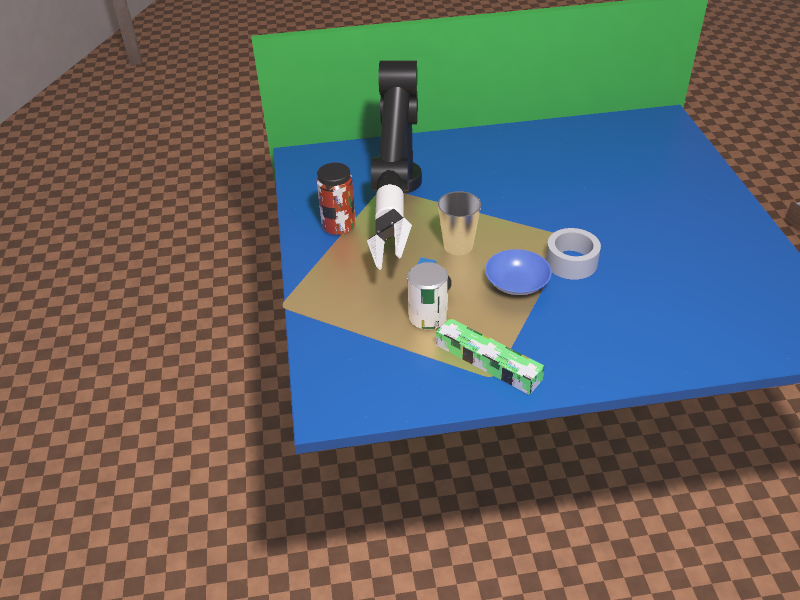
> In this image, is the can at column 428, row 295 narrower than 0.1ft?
no
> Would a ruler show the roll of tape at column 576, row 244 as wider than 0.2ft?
yes
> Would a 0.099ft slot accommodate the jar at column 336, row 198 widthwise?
no
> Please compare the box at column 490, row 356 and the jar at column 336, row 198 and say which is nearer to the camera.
the box
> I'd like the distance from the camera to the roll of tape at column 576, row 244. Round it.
approx. 6ft
